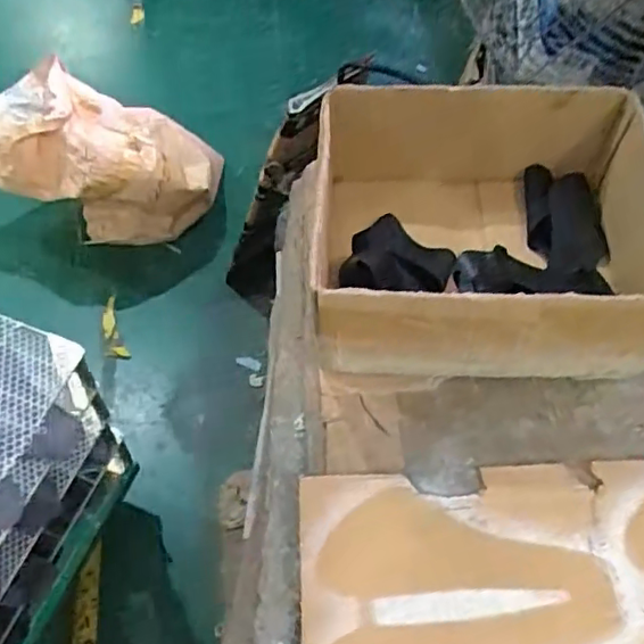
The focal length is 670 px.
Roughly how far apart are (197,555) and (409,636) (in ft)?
2.959

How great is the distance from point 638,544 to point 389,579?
220mm

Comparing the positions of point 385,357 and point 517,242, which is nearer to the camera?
point 385,357

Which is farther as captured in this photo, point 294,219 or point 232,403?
point 232,403

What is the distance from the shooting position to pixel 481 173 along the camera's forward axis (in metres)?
0.787

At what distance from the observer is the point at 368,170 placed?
0.781 m

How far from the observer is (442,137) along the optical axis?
744 mm

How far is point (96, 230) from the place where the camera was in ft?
5.826

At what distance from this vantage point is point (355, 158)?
2.508 ft

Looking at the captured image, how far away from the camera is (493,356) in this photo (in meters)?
0.622

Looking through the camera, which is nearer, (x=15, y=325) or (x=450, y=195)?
(x=450, y=195)

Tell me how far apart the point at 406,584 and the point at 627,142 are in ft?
1.634

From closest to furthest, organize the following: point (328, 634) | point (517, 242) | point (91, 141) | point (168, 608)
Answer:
1. point (328, 634)
2. point (517, 242)
3. point (168, 608)
4. point (91, 141)

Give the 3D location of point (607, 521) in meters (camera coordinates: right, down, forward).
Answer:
(0.251, 0.176, 0.588)

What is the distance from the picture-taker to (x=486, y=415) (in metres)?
0.640

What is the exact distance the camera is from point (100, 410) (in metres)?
1.068

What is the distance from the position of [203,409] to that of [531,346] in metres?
1.042

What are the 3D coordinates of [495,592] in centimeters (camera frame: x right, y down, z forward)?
(14.6, 22.7, 56.1)

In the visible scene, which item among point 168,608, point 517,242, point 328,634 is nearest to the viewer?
point 328,634

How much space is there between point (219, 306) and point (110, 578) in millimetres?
663

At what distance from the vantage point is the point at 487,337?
0.596 metres

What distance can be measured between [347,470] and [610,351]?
10.43 inches

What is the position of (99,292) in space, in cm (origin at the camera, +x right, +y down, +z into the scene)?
(-58.8, -7.7, 175.5)
